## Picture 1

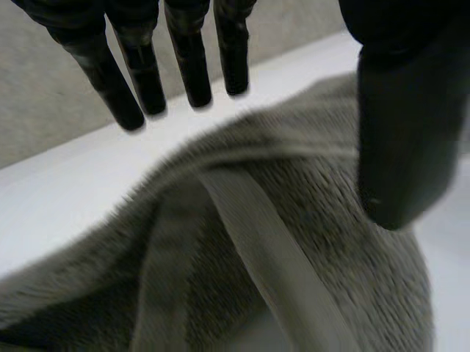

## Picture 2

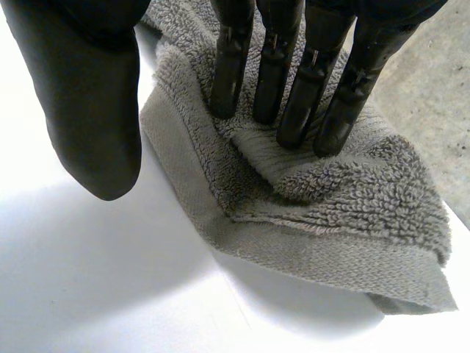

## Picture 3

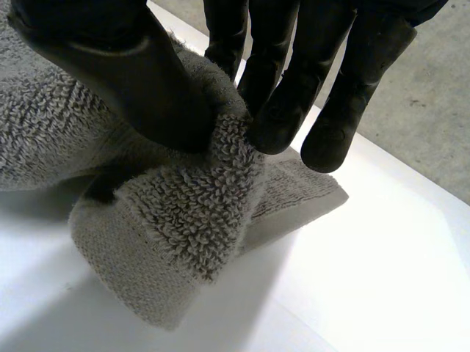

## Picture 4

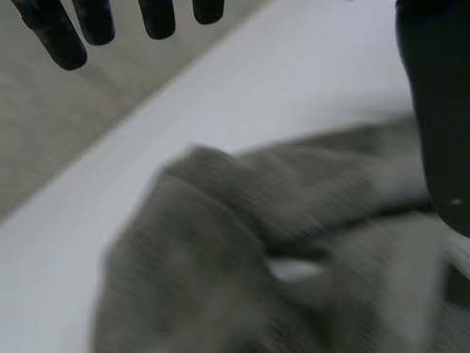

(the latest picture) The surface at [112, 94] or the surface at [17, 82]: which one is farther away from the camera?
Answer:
Out of the surface at [112, 94] and the surface at [17, 82], the one further from the camera is the surface at [112, 94].
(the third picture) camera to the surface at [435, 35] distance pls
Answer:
Relative to the camera, the surface at [435, 35] sits at a depth of 51 centimeters.
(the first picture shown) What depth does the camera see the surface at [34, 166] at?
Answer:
Measured from the camera, the surface at [34, 166] is 57 centimeters away.
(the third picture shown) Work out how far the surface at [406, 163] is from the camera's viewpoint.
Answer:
From the lens, the surface at [406, 163] is about 60 centimeters away.
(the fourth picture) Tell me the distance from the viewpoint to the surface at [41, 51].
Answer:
The surface at [41, 51] is at a depth of 62 centimeters.
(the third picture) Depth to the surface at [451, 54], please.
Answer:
The distance between the lens and the surface at [451, 54] is 51 centimeters.
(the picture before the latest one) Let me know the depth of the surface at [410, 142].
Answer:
The distance from the camera to the surface at [410, 142] is 58 centimeters.
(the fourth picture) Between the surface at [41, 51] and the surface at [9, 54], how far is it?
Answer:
The surface at [41, 51] lies at a distance from the surface at [9, 54] of about 5 centimeters.
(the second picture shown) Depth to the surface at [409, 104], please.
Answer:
Looking through the camera, the surface at [409, 104] is about 54 centimeters away.
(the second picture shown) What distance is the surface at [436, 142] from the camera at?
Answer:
The surface at [436, 142] sits 52 centimeters from the camera.
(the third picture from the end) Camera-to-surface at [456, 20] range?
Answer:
The estimated depth of the surface at [456, 20] from the camera is 49 centimeters.
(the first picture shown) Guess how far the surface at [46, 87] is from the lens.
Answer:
The distance from the camera to the surface at [46, 87] comes out to 60 centimeters.
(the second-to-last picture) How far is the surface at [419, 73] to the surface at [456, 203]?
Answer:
The surface at [419, 73] and the surface at [456, 203] are 25 centimeters apart.
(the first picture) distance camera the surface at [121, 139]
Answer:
The image puts the surface at [121, 139] at a depth of 61 centimeters.
